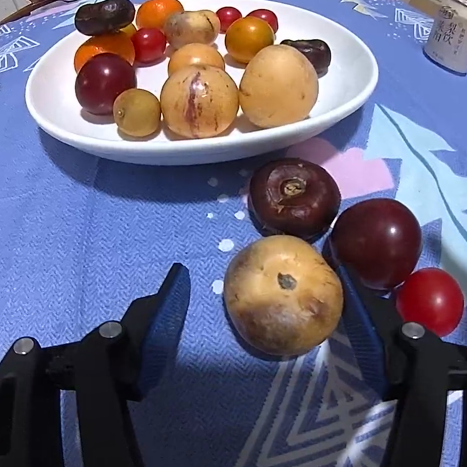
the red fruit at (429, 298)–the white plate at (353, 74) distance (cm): 17
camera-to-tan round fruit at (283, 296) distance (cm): 10
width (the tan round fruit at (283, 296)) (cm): 4
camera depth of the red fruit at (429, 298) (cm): 10
